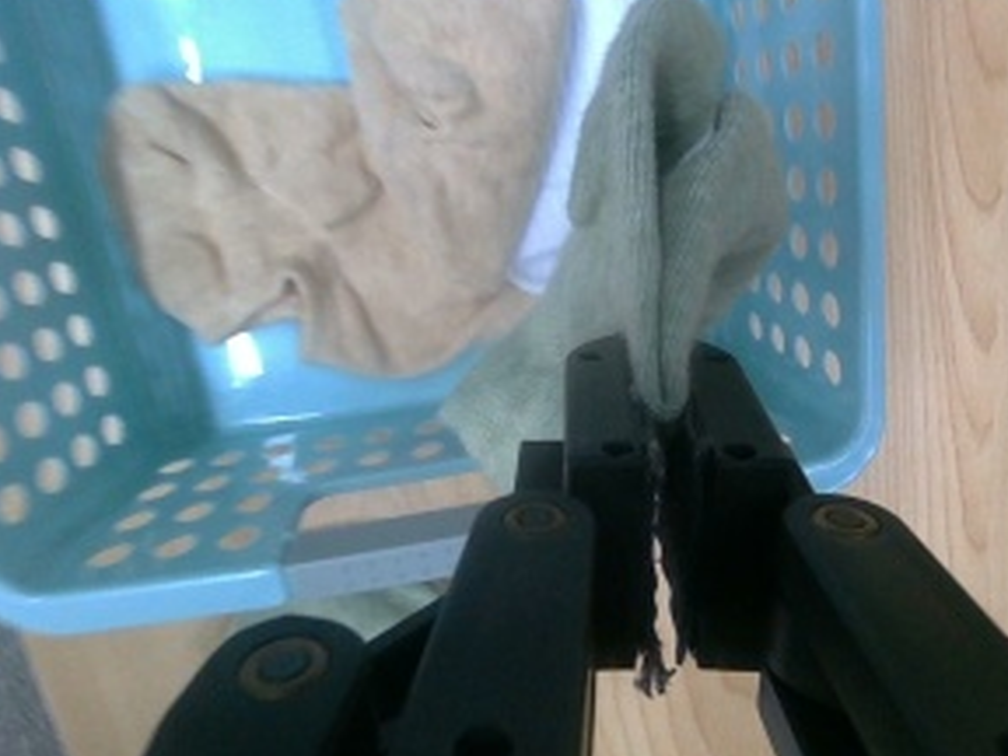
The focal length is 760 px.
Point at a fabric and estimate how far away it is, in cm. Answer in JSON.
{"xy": [327, 204], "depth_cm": 22.3}
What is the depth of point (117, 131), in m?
0.209
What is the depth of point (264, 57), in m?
0.214
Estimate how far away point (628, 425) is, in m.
0.086
